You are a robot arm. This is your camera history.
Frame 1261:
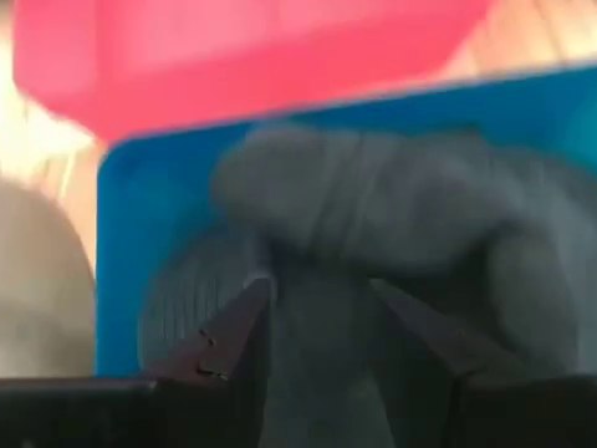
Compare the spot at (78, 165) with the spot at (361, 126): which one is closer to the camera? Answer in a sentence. Between the spot at (78, 165) and the spot at (361, 126), the one closer to the camera is the spot at (361, 126).
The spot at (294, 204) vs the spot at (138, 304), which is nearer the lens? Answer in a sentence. Comparing the spot at (294, 204) with the spot at (138, 304), the nearer to the camera is the spot at (294, 204).
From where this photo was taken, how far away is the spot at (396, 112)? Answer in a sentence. Relative to the camera, the spot at (396, 112) sits at a depth of 179 mm.
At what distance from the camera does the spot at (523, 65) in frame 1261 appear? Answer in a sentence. The depth of the spot at (523, 65) in frame 1261 is 254 mm.
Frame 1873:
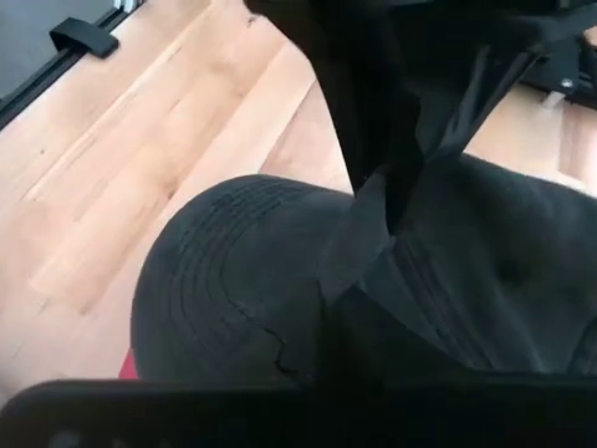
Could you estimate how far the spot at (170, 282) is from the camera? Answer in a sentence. The image puts the spot at (170, 282) at a depth of 135 mm.
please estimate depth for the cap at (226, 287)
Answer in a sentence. The cap at (226, 287) has a depth from the camera of 126 mm.
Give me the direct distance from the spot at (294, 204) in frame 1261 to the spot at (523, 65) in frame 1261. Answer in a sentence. The segment joining the spot at (294, 204) in frame 1261 and the spot at (523, 65) in frame 1261 has a length of 199 mm.
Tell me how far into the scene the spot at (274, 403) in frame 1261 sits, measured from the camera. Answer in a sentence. From the lens, the spot at (274, 403) in frame 1261 is about 139 mm away.
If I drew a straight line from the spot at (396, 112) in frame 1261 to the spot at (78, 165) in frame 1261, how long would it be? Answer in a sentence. The real-world distance between the spot at (396, 112) in frame 1261 and the spot at (78, 165) in frame 1261 is approximately 204 mm.
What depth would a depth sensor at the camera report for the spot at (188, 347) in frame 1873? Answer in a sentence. The camera's distance to the spot at (188, 347) in frame 1873 comes out to 118 mm.
